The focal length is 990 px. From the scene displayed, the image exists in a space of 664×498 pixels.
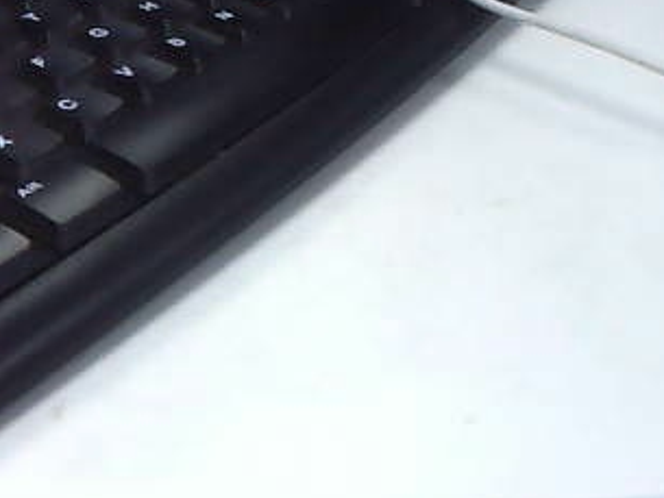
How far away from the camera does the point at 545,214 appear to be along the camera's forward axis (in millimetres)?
244

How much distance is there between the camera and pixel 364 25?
27.1 cm

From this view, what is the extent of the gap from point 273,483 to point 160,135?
0.275ft

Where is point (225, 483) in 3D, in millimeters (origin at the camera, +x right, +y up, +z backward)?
(-19, -42, -183)

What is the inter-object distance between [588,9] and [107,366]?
213 mm

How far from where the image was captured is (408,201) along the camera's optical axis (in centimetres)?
24.7

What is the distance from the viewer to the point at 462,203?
0.25 meters

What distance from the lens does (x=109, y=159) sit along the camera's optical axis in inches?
8.58

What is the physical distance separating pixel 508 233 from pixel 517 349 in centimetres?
3.9

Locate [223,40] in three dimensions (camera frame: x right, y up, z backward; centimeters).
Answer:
(-2.8, 5.4, -25.3)

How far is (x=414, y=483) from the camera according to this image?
7.20 inches

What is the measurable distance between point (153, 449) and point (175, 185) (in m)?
0.06

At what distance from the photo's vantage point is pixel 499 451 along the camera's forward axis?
7.42 inches

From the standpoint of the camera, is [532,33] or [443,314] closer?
[443,314]

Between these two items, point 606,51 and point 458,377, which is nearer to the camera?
point 458,377

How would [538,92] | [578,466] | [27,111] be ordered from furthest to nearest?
[538,92] > [27,111] > [578,466]

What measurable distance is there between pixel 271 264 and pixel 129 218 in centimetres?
3.4

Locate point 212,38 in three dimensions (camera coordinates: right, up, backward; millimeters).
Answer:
(-31, 54, -254)

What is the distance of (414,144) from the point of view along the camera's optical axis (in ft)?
0.87

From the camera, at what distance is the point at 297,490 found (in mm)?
182

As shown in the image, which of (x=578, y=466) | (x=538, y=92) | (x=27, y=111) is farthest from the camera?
(x=538, y=92)

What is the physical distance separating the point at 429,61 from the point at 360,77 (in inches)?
1.21

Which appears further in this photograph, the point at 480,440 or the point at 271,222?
the point at 271,222
